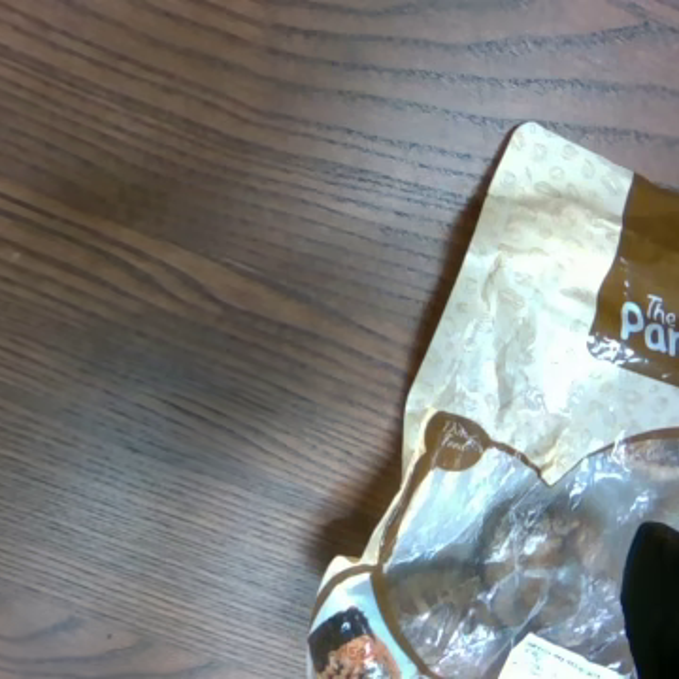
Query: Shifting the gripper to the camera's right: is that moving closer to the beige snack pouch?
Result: yes
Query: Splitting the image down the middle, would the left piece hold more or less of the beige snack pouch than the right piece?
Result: less
